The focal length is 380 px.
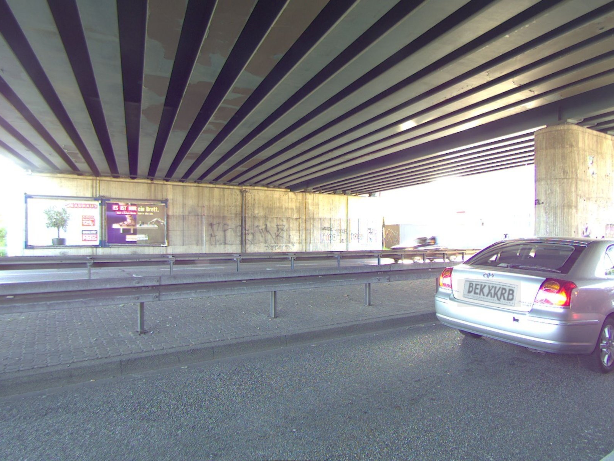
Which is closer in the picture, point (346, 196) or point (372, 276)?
point (372, 276)

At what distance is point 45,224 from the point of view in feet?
67.6

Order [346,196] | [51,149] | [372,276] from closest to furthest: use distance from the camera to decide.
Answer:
[372,276]
[51,149]
[346,196]

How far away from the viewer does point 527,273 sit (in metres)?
4.29

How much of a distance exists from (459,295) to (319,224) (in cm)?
2639

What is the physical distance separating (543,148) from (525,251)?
1015cm

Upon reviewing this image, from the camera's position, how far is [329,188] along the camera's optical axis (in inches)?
1331

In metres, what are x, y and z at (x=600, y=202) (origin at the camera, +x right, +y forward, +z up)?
(10.22, 13.78, 0.95)

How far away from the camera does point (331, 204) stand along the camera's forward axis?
31900 millimetres

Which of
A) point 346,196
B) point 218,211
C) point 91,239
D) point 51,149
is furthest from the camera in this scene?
point 346,196

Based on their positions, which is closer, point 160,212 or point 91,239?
point 91,239

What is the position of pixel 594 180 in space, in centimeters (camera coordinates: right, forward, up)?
(981, 1350, 163)

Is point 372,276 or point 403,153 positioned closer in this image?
point 372,276

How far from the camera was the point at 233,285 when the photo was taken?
5.10m

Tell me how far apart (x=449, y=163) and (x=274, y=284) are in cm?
1995

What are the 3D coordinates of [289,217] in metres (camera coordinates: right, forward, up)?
(-1.39, 29.61, 1.01)

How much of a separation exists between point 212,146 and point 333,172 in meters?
12.1

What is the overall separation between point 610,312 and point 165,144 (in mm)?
15748

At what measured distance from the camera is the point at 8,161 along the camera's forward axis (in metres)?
19.7

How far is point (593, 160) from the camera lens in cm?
1349

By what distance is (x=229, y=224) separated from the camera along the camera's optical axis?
2687cm

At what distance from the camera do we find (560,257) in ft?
15.0

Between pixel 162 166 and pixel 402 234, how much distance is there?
24.2 m
